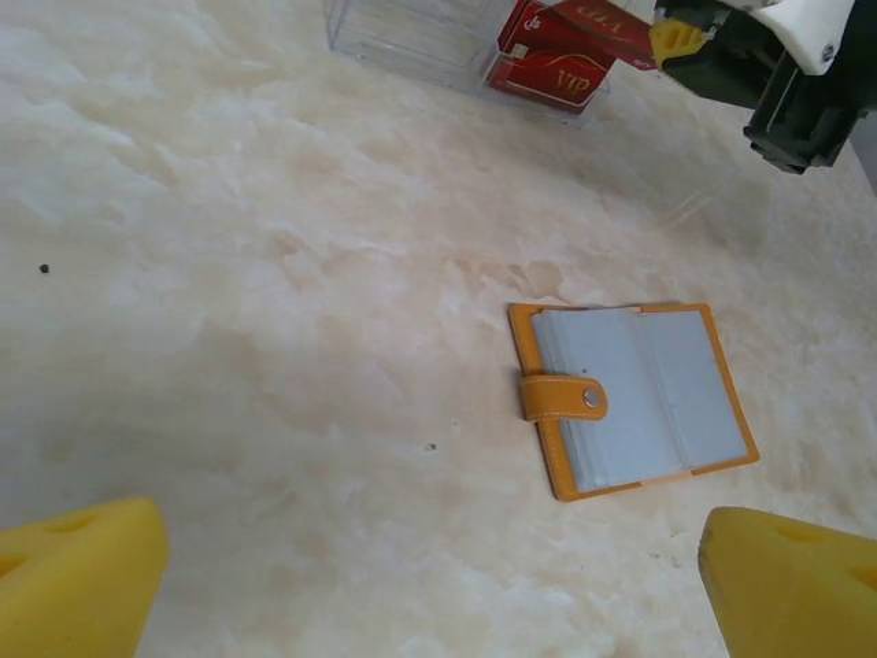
**Suppose the fingertips of the gripper sit at the origin. Along the camera axes, x right, y down, z forward, where is the snap, in millimeters?**
(78, -2, 168)

